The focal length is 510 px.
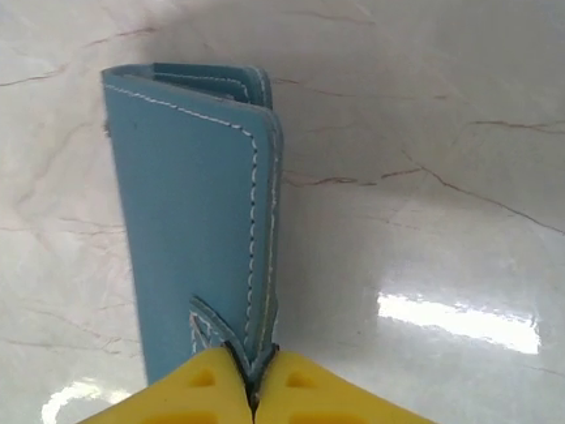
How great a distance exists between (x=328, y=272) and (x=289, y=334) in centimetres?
2.5

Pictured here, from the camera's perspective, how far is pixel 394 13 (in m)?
0.118

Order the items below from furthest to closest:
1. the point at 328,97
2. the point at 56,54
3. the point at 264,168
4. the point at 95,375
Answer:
the point at 95,375 > the point at 56,54 > the point at 328,97 > the point at 264,168

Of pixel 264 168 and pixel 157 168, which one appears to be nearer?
pixel 264 168

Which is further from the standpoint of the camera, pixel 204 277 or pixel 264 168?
pixel 204 277

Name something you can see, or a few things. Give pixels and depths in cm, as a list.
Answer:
- card holder (200, 202): 9.6 cm

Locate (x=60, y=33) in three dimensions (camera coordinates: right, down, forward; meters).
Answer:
(-0.068, -0.055, 0.151)

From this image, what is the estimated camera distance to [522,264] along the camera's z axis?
0.125m

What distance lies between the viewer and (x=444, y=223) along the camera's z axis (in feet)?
0.422

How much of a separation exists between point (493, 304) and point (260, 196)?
0.263 feet

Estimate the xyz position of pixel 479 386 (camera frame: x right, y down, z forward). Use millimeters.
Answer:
(51, 45, 139)

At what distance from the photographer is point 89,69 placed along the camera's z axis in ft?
0.497

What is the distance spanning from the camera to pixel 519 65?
0.112 metres

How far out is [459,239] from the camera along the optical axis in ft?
0.422

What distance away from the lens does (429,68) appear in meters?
0.119

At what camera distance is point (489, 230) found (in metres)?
0.125

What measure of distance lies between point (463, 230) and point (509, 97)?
0.033 m

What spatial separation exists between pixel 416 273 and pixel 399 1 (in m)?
0.067
